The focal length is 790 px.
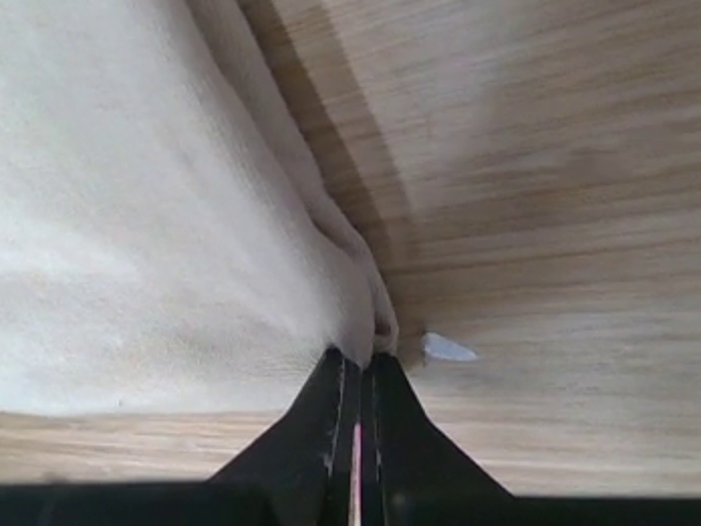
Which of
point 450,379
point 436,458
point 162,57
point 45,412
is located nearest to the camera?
point 436,458

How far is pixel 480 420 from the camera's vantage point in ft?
0.494

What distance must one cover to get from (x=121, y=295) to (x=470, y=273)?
71 millimetres

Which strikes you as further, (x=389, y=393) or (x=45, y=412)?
(x=45, y=412)

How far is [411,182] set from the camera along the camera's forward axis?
0.121 meters

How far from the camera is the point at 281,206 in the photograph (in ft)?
0.409

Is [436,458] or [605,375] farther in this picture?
[605,375]

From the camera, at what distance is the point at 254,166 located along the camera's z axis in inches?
4.80

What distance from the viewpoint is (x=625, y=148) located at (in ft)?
0.334

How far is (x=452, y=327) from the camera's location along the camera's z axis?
13.8 cm

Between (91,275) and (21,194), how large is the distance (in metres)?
0.020

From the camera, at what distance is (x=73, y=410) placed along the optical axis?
0.203 m

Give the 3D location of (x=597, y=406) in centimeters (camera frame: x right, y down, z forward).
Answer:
(4.3, 2.5, 13.4)

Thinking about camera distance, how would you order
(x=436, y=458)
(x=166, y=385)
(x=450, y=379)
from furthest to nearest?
(x=166, y=385)
(x=450, y=379)
(x=436, y=458)

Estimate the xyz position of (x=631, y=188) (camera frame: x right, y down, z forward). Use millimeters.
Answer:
(38, -10, 105)

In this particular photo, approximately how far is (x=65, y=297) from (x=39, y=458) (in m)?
0.120

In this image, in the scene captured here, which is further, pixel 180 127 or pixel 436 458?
pixel 180 127

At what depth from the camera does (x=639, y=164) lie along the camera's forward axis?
0.336 ft

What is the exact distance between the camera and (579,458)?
0.145 m

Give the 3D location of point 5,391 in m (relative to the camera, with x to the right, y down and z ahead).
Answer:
(-0.092, 0.034, 0.211)

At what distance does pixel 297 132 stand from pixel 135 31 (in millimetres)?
27

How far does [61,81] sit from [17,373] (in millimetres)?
98

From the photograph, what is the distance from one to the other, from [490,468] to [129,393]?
83 mm
